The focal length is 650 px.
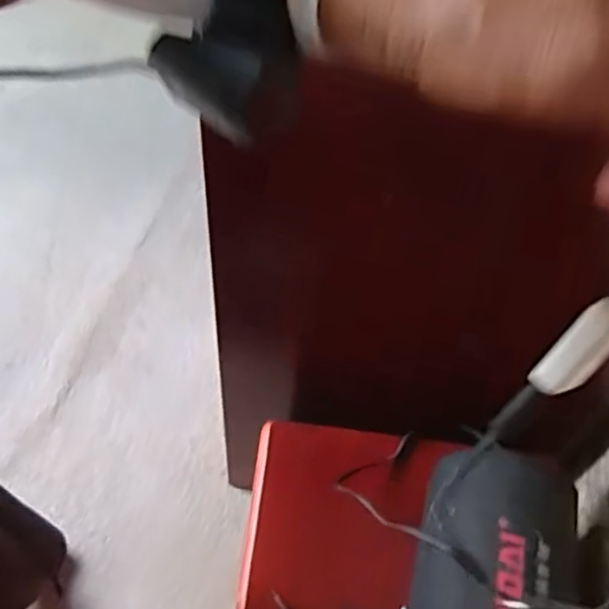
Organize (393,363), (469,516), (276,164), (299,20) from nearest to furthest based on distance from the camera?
(299,20) → (469,516) → (276,164) → (393,363)

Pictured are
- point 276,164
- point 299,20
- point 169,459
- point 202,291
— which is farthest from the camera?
point 202,291

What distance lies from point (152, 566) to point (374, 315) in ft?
2.21

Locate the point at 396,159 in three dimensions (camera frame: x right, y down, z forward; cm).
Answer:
(10.3, -16.7, 75.9)

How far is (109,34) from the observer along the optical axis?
1668 mm

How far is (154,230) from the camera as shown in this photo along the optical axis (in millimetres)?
1736

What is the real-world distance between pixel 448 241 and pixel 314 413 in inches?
12.70

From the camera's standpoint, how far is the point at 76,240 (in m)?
1.79

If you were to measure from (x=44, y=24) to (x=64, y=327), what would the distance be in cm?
82.0

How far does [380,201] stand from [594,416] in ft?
1.31

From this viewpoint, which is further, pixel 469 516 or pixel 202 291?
pixel 202 291

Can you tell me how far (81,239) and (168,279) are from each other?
35.0 centimetres

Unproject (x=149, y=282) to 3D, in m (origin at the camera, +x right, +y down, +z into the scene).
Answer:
(-0.397, -0.057, 1.637)

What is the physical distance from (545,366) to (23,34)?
5.882 feet

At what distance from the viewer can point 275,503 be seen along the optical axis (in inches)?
31.63

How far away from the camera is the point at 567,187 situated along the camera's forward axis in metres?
0.72

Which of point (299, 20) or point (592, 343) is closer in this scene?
point (299, 20)

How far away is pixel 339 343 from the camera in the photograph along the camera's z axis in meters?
0.91

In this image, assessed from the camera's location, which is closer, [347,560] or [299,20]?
[299,20]

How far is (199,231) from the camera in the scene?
1686mm

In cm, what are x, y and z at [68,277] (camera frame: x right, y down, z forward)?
(-64.3, -7.5, 172.1)

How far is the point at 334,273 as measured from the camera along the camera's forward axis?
0.88 metres

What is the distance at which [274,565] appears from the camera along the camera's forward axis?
2.492 feet
